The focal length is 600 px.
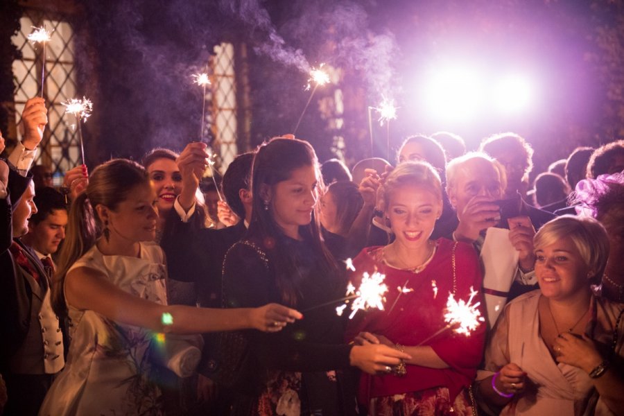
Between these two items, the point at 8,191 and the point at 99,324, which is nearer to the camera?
the point at 99,324

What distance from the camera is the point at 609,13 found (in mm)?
8484

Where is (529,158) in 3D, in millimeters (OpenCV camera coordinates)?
(1681, -383, 4633)

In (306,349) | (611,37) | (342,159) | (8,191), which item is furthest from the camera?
(342,159)

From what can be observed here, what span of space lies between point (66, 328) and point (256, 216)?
183 centimetres

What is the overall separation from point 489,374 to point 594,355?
0.47 metres

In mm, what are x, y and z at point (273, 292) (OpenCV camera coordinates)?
(-168, 371, 2617)

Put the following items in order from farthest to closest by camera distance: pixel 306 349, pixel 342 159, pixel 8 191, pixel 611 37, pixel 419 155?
1. pixel 342 159
2. pixel 611 37
3. pixel 419 155
4. pixel 8 191
5. pixel 306 349

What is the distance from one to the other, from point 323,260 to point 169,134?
22.6 feet

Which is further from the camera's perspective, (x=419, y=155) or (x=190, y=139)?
(x=190, y=139)

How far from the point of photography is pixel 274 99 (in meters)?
10.1

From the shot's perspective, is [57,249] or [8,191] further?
[57,249]

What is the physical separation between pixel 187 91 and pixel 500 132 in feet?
16.6

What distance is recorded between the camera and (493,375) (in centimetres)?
279

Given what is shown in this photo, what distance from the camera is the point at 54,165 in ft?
28.9

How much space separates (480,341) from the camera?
2.70 meters

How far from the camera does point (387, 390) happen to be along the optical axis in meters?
2.72

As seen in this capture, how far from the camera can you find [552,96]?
9.17 m

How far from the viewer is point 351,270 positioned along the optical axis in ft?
9.73

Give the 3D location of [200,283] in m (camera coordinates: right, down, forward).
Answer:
(-0.62, 0.42, 3.31)

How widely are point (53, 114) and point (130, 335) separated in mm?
6958

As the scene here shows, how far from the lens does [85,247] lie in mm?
2762

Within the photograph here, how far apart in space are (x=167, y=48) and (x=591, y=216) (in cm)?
725
